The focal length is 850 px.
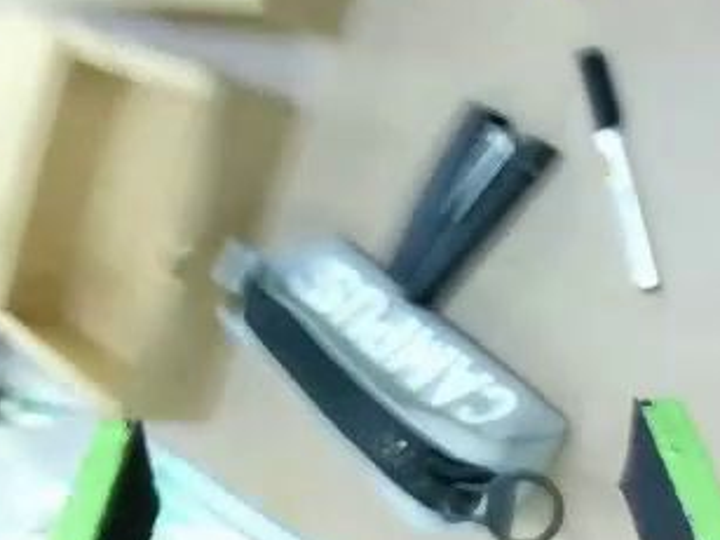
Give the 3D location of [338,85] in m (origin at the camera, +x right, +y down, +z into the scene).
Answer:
(-0.014, -0.127, 0.582)

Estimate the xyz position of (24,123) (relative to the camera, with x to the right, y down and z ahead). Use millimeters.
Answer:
(-279, -119, 667)

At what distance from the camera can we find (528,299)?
0.485 meters

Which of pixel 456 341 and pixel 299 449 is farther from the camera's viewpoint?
pixel 299 449

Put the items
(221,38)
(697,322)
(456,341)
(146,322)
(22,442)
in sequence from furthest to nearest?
(22,442) → (221,38) → (146,322) → (456,341) → (697,322)

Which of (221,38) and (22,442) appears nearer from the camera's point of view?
(221,38)

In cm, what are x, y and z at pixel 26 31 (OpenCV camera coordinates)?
(-28.8, -20.3, 68.1)

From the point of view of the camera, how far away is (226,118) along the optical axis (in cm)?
54.3

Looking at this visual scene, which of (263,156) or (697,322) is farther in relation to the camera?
(263,156)

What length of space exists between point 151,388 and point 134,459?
1.524 feet

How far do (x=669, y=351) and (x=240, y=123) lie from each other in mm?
305

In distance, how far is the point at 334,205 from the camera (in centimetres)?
57.7

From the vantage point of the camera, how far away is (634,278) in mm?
448

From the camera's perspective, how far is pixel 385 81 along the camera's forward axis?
558mm

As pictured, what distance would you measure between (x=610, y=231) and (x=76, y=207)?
448mm

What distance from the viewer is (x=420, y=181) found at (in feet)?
1.760

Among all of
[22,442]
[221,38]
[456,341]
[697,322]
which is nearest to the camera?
[697,322]

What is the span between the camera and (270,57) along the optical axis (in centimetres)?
62.2

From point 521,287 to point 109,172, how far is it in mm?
391

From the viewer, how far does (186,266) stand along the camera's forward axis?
21.96 inches

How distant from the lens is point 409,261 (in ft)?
1.647

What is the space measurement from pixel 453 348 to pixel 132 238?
0.330m

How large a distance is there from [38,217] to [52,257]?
0.136 ft
